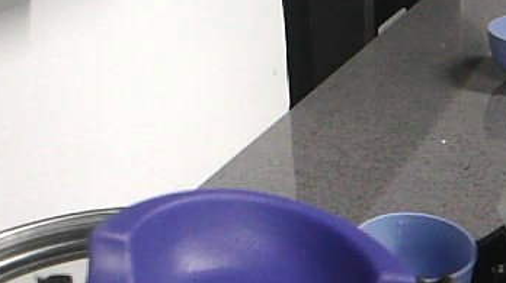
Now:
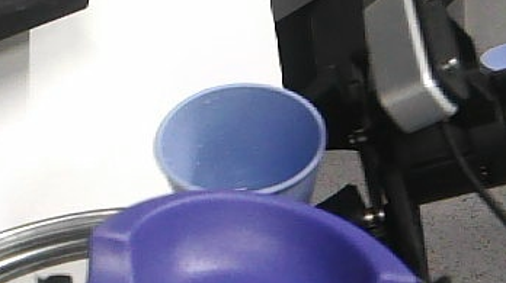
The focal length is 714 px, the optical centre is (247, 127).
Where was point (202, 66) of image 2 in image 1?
[207, 15]
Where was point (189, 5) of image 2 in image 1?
out of view
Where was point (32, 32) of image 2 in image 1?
out of view
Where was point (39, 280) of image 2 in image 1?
on the gripper
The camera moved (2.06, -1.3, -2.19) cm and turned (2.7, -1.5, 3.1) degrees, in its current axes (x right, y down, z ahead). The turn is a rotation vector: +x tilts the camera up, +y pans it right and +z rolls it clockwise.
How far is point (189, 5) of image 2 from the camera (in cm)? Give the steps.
Same point in image 1: out of view, so can't triangulate
Estimated depth ≈ 75.9 cm
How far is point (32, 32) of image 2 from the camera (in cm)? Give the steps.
Same point in image 1: out of view, so can't triangulate
Estimated depth ≈ 58.0 cm
